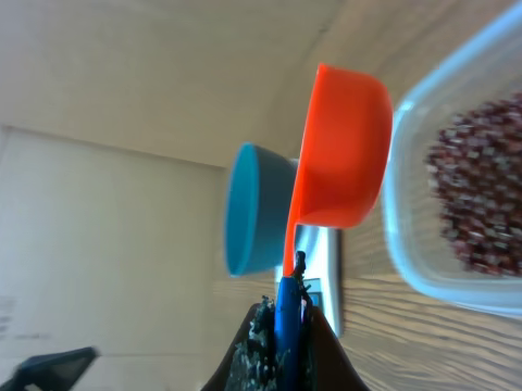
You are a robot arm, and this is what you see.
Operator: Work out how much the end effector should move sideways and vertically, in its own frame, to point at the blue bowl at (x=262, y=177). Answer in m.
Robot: left: 0.039 meters, down: 0.069 meters
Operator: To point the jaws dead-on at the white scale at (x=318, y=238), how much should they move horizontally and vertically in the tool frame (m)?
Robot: right: 0.022 meters, down: 0.143 meters
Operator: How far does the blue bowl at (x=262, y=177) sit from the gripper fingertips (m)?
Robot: approximately 0.289 meters
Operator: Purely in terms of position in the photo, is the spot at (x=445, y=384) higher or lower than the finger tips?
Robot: lower
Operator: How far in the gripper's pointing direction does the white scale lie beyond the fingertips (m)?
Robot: approximately 0.276 meters
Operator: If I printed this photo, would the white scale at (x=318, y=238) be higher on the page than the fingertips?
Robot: yes
